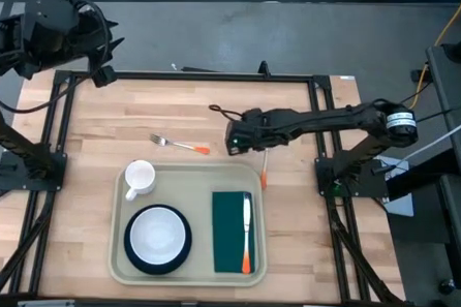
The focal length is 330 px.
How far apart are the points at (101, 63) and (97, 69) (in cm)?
2.3
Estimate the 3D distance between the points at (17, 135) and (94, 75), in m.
0.317
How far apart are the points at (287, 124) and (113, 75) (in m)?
0.397
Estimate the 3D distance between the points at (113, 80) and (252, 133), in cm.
37.1
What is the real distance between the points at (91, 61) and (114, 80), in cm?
5.9
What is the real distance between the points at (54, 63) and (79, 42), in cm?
5.6
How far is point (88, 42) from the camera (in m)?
0.570
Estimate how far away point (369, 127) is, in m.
0.676
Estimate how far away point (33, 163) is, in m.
0.897
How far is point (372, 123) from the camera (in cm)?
66.2
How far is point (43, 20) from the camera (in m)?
0.475
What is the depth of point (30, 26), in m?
0.491
